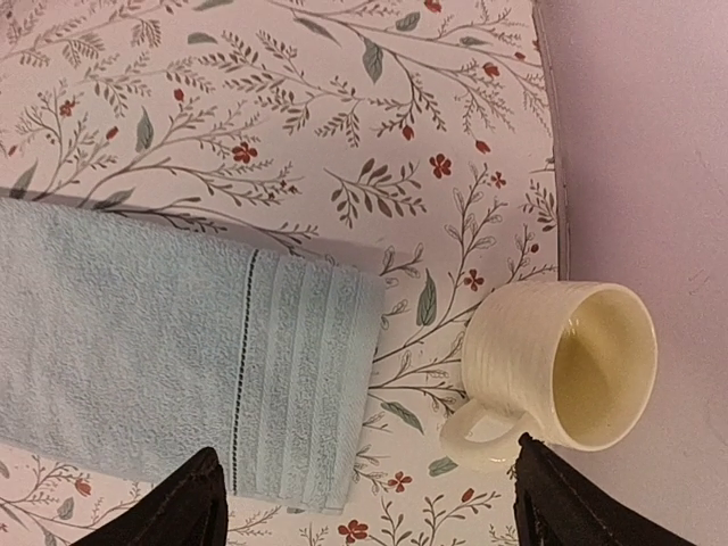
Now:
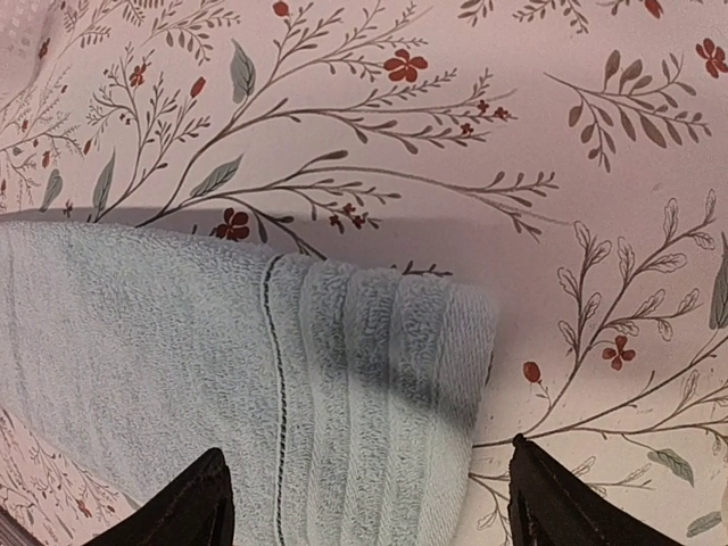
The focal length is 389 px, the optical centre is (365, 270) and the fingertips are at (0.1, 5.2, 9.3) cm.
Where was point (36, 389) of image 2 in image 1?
out of view
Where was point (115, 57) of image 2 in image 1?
[50, 85]
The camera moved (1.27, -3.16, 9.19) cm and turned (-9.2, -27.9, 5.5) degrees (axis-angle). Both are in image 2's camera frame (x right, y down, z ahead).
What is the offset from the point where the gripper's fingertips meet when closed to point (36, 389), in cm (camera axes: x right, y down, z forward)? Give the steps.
Same point in image 1: out of view, so can't triangulate
Depth by eye: about 19.0 cm
Right of the camera: about -22.5 cm
Down from the camera: about 8.2 cm
From the fingertips = (right, down, depth) - fingertips = (-22.5, 8.2, 19.0) - (0.1, 5.2, 9.3) = (-22.6, 3.0, 9.7) cm
Between the fingers? no
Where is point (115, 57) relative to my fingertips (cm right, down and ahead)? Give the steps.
Same point in image 1: (50, 85)
Lens distortion: too large to triangulate
Depth by eye: about 16.4 cm
Right of the camera: about -14.1 cm
Down from the camera: about -12.0 cm
From the fingertips = (right, down, depth) - fingertips = (-14.1, -12.0, 16.4) - (0.1, 5.2, 9.3) = (-14.2, -17.2, 7.1) cm
Between the fingers? no
